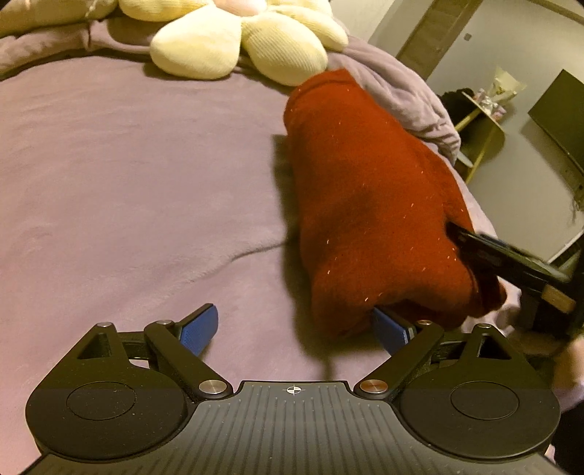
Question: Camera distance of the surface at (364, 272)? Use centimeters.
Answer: Roughly 15.3 centimetres from the viewpoint.

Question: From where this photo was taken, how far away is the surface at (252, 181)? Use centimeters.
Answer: Approximately 28.0 centimetres.

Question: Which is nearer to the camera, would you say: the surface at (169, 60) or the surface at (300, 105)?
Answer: The surface at (300, 105) sits closer.

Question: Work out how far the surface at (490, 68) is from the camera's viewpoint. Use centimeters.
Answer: Approximately 157.0 centimetres.

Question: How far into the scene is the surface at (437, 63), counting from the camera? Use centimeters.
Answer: Its depth is about 224.4 centimetres.

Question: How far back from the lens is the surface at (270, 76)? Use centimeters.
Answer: Estimated at 44.9 centimetres.

